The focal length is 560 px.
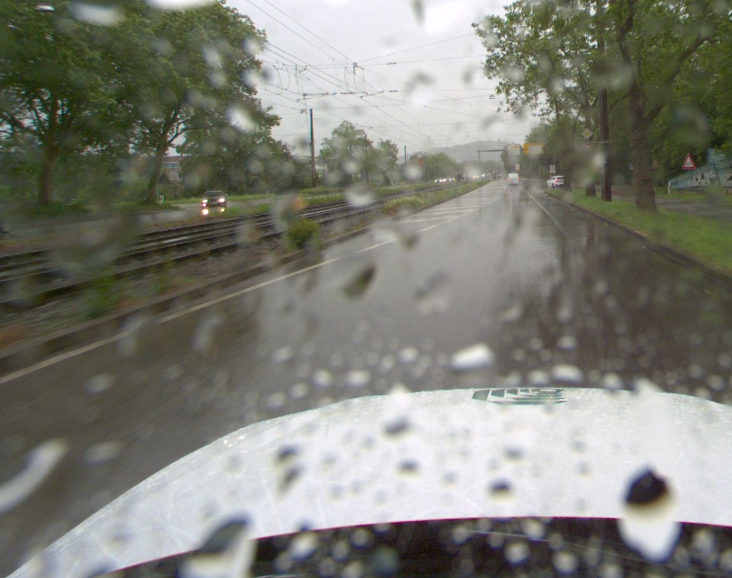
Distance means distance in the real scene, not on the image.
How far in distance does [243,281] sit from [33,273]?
4.67 m

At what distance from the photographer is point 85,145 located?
46.9 metres

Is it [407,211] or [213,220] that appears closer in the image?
[407,211]

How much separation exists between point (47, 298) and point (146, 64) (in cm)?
2991

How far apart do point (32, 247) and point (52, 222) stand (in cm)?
1942

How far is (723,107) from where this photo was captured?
36.7 meters

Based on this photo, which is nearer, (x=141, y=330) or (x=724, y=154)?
(x=141, y=330)

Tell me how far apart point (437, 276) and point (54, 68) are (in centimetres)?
3376

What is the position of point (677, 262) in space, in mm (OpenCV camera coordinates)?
(5471, -347, 9106)

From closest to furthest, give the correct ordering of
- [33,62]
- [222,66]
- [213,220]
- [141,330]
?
[141,330] → [213,220] → [33,62] → [222,66]

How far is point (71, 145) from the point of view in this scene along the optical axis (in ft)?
142

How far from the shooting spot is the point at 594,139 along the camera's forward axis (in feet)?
82.9

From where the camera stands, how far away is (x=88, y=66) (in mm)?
34981

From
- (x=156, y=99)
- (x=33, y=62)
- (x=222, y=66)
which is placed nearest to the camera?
(x=156, y=99)

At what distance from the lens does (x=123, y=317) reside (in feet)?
22.7

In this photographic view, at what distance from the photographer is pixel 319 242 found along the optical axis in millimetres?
12044

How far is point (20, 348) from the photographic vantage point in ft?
19.2

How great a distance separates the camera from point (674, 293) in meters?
6.37

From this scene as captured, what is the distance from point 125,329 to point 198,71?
37.8 metres

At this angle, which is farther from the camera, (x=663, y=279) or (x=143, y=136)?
(x=143, y=136)

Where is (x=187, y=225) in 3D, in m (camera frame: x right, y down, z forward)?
(-6.53, -2.63, 24.25)

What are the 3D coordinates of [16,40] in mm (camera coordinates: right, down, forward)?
(-17504, -12915, 32715)

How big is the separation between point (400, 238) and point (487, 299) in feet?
24.6
